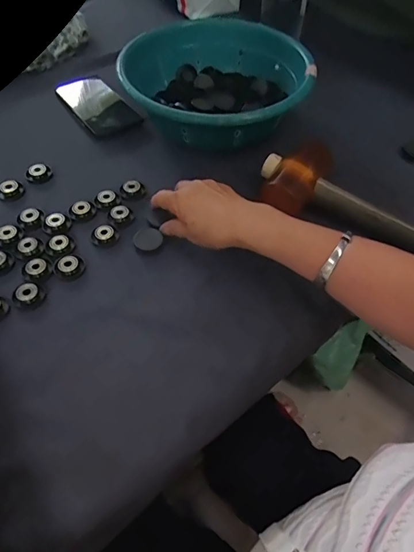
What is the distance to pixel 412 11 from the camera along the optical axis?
74.5 cm

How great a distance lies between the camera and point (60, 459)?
32.9 centimetres

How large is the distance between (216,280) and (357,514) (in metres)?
0.251

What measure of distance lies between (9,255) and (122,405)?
22.3 cm

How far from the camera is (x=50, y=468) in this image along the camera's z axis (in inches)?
12.75

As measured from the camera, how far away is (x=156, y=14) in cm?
89.0

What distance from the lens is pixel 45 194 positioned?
52.3 centimetres

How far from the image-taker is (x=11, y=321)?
0.414 meters

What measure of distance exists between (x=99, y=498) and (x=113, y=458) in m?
0.030

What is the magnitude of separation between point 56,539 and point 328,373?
592 millimetres

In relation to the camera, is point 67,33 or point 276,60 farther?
point 67,33

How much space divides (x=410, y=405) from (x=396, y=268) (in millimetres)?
639

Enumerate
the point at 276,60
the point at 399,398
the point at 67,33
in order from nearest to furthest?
the point at 276,60 → the point at 67,33 → the point at 399,398

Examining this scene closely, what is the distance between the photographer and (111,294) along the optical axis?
42.6cm

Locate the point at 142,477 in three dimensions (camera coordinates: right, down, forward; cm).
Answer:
(-5.3, 16.5, 33.2)

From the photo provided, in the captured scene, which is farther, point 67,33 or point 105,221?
point 67,33

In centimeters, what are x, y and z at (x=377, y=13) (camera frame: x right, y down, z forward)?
(34.4, -52.9, 81.8)

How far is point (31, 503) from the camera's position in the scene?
0.307m

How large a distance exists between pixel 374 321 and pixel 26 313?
0.343 metres

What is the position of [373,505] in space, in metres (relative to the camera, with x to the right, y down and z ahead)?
(0.097, 0.134, 0.237)

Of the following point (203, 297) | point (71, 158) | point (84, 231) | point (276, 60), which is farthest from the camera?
point (276, 60)

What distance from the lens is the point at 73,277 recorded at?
447 mm

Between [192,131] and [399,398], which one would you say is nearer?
[192,131]
